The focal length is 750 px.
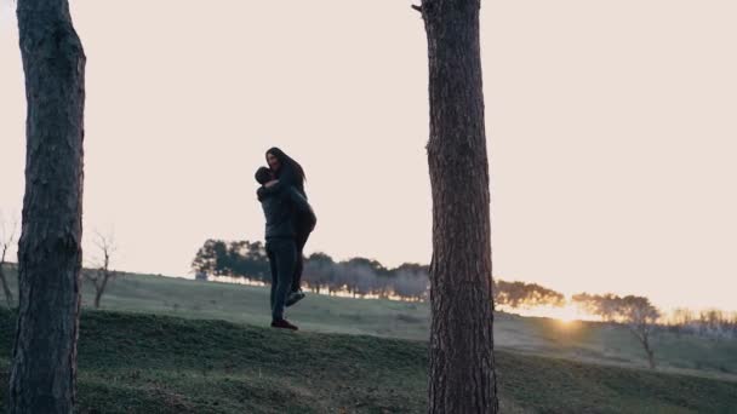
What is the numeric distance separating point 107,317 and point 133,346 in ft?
3.12

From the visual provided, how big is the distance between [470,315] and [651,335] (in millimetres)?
56030

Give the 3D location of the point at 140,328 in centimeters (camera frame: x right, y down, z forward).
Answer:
(-346, 185, 1137)

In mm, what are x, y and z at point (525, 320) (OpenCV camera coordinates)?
(13026, 9405, 62281)

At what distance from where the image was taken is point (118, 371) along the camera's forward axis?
9648mm

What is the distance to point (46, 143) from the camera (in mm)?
6098

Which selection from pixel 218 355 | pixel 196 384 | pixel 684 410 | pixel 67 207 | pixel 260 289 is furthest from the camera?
pixel 260 289

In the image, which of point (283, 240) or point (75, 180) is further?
point (283, 240)

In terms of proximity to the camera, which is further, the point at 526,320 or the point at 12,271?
the point at 526,320

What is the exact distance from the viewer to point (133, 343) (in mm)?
10859

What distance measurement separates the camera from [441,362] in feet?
22.4

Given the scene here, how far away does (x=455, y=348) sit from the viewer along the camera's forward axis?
6.77m

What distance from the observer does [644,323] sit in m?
39.7

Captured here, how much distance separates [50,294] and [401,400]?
5.95 m

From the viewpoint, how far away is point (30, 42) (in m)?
6.40

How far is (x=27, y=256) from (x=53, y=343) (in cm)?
73

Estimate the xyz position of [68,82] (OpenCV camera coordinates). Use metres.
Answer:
(-2.50, -1.04, 6.26)

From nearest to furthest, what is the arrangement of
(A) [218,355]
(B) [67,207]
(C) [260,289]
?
(B) [67,207]
(A) [218,355]
(C) [260,289]

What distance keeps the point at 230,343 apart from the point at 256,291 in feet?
152

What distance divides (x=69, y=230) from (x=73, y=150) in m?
0.68

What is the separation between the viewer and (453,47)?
7.05m

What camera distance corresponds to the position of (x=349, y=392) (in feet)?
34.8

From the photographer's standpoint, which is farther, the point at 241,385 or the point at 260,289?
the point at 260,289
